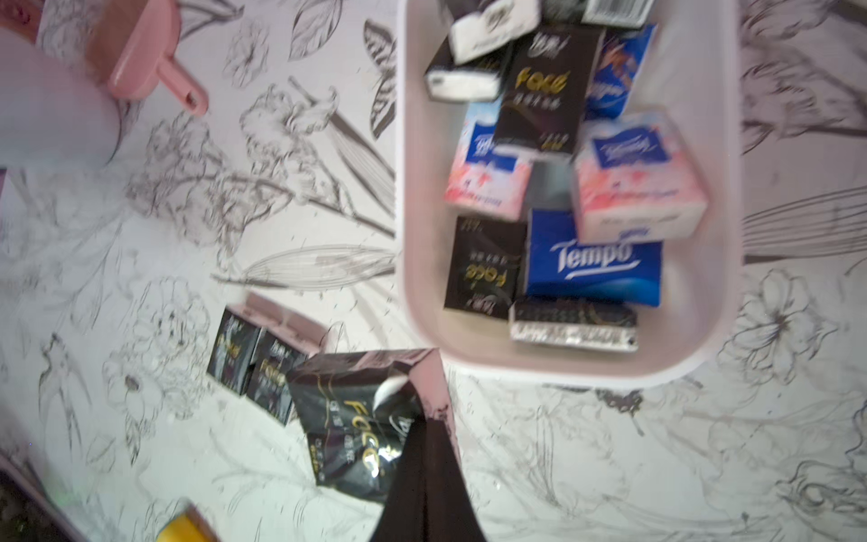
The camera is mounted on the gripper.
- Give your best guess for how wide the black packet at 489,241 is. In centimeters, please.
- The black packet at 489,241 has a width of 4.7 cm.
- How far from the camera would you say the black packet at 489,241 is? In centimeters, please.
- From where the picture was taken, the black packet at 489,241 is about 20.8 cm away.
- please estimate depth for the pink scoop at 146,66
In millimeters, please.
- From the viewpoint of this photo, the pink scoop at 146,66 is 327 mm away.
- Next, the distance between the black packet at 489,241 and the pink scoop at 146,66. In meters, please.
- Straight-line distance, the black packet at 489,241 to the pink scoop at 146,66: 0.410 m.
